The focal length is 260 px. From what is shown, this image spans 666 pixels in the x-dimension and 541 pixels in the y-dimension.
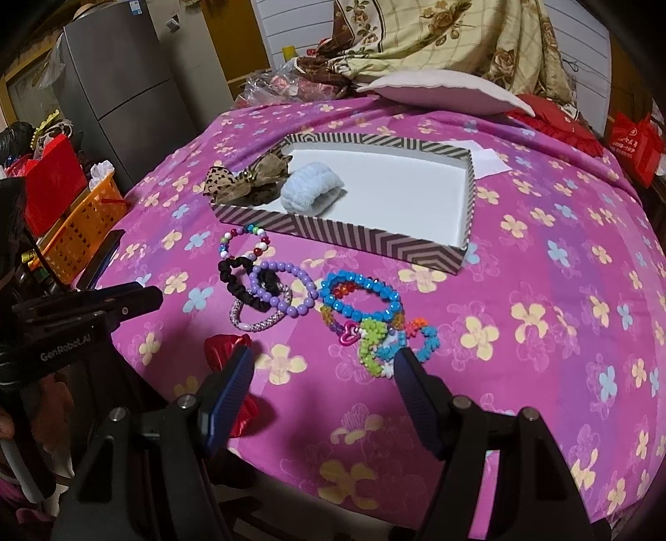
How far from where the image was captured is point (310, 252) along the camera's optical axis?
0.920 feet

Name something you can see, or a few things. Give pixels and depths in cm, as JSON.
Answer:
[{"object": "striped box", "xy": [374, 246], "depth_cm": 24.8}]

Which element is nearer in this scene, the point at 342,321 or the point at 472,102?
the point at 342,321

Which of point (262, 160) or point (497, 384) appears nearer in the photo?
point (497, 384)

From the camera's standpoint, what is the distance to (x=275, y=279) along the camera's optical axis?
0.828ft

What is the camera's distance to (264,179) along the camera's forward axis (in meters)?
0.337

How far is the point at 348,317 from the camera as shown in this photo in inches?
8.79

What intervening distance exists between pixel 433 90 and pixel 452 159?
26.2cm

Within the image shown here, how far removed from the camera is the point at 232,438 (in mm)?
176

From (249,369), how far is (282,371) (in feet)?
0.335

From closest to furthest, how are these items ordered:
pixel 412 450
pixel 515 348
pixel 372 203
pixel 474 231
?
1. pixel 412 450
2. pixel 515 348
3. pixel 474 231
4. pixel 372 203

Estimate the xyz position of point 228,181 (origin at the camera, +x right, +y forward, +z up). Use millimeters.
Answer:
(-134, 328, 149)

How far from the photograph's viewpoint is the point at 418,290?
22.7 centimetres

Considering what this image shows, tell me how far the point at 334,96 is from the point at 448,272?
2.895 ft

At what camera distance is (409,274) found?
0.239m

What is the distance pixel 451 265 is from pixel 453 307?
0.040 m

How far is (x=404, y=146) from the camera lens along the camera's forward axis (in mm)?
351

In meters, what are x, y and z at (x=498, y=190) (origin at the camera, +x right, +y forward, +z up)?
(0.263, 0.292, 0.140)
